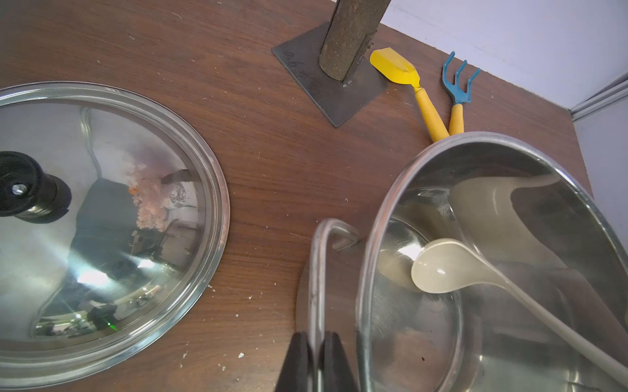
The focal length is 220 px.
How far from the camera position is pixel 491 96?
1.733ft

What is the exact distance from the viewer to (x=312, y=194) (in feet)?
1.024

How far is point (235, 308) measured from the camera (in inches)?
9.45

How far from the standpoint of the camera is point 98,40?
274 mm

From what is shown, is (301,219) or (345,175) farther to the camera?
(345,175)

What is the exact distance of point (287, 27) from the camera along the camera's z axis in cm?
38.8

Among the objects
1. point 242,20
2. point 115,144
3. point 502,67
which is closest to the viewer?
point 115,144

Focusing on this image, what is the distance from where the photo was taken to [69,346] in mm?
188

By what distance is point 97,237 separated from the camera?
212 mm

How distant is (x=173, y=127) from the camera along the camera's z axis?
26.5 cm

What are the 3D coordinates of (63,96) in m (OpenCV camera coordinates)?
(-0.271, -0.112, 0.238)

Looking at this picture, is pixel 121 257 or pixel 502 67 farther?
pixel 502 67

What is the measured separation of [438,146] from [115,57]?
38.1cm

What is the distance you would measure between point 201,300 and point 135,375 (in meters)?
0.074

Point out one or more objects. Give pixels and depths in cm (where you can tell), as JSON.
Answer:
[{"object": "pot handle", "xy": [317, 271]}, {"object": "lid", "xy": [102, 220], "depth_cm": 21.7}]

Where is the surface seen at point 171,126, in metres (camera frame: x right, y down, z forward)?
(-0.172, -0.089, 0.264)

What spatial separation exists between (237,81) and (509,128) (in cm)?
60.4

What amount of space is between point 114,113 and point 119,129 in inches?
0.81
